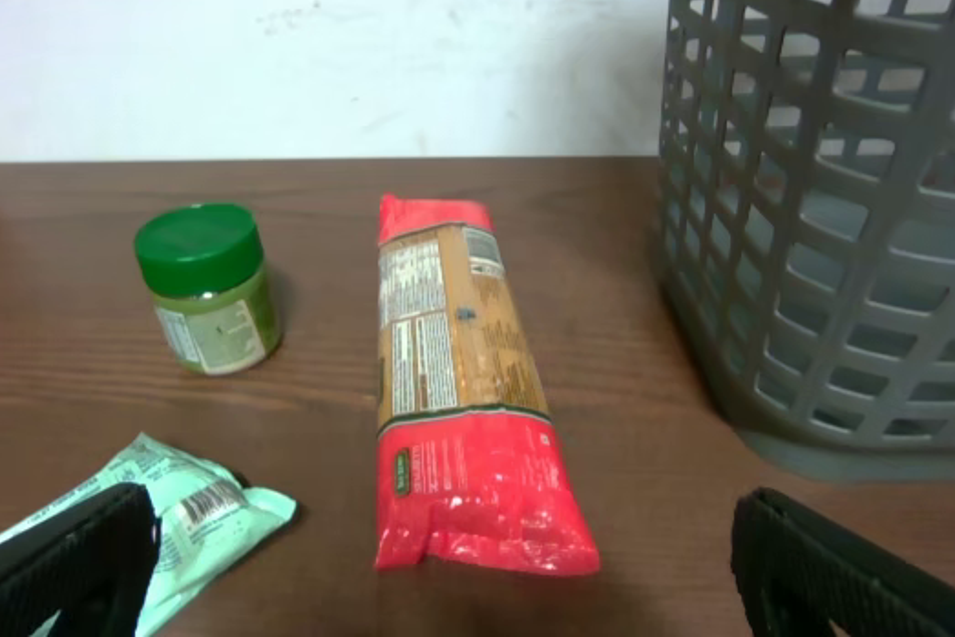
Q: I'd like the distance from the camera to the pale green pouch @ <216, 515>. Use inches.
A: Close to 9.4in.
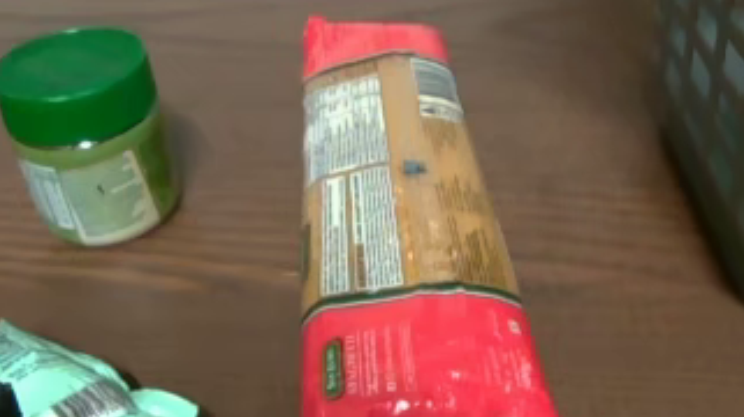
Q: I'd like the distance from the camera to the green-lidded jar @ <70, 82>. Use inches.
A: Close to 12.4in.
